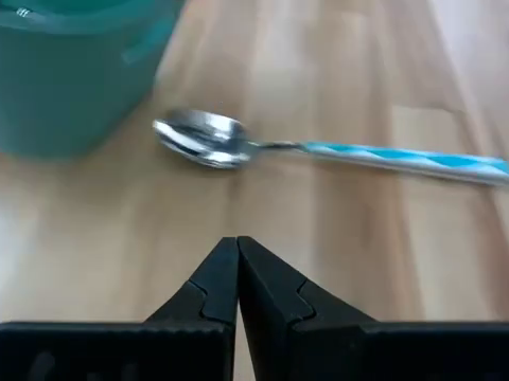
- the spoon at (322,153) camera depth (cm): 18.5
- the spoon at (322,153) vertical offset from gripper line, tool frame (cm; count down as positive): -1.3
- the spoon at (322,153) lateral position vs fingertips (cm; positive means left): -5.1
